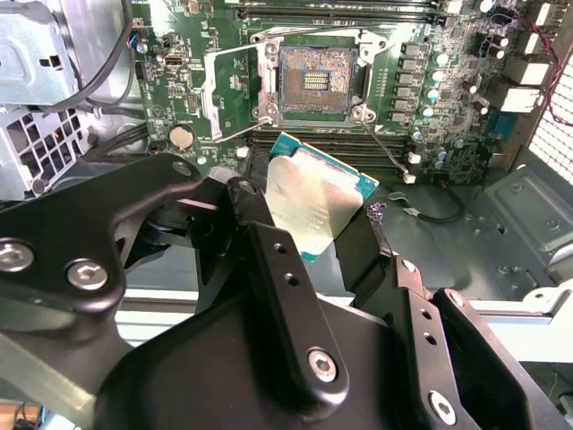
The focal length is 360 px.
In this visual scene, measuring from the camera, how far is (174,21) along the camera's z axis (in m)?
0.258

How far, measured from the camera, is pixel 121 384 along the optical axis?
55mm

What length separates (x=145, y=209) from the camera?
0.290 feet

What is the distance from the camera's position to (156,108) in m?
0.297

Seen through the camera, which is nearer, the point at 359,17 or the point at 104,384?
the point at 104,384

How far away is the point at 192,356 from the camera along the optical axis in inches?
2.42

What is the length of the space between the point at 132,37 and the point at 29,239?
24.1cm

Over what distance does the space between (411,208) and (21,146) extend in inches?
11.86

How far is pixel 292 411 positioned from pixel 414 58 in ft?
0.897

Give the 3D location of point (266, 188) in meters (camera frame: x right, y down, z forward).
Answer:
(-0.007, -0.009, 0.125)

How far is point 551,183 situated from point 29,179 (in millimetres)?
368

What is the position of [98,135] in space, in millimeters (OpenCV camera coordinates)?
(-174, -72, 329)

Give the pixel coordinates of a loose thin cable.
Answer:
[437,220]

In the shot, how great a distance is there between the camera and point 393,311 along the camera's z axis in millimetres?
95

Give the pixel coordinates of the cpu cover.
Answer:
(212,90)

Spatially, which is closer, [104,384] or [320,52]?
[104,384]

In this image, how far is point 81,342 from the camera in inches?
2.41

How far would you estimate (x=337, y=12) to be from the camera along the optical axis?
0.250 meters

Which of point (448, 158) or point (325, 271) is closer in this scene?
point (325, 271)
